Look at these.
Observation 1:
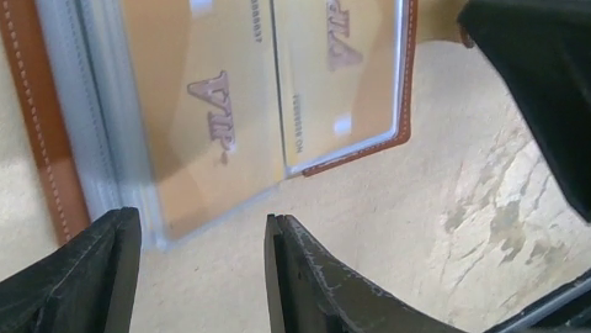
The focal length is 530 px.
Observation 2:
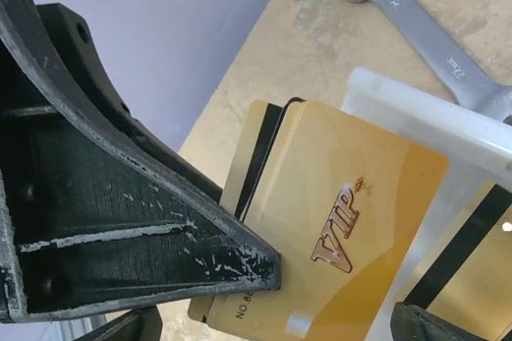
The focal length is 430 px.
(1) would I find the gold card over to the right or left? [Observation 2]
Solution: right
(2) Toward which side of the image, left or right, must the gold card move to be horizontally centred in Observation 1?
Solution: right
